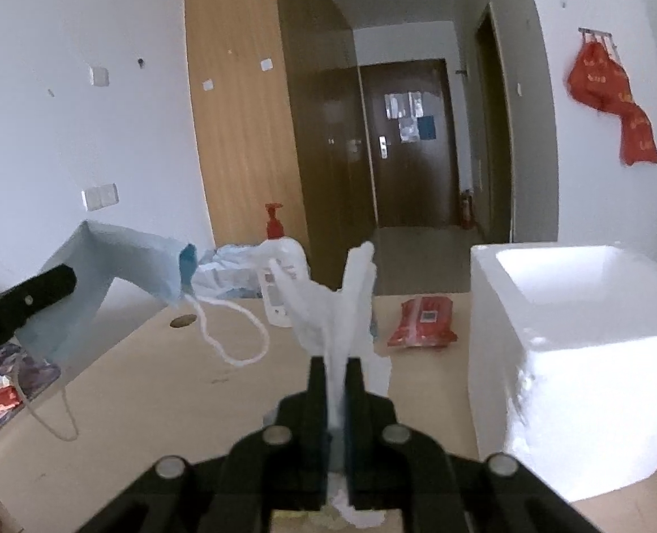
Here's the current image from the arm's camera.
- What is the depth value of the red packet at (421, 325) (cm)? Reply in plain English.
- Close to 43 cm.
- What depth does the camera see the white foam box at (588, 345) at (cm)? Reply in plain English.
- Around 13 cm.
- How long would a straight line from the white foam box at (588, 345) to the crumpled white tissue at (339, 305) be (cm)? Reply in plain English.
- Just about 13 cm.
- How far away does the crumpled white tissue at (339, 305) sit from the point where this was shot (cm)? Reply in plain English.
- Somewhere near 13 cm.
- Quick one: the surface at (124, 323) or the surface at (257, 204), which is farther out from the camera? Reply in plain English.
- The surface at (257, 204) is deeper.
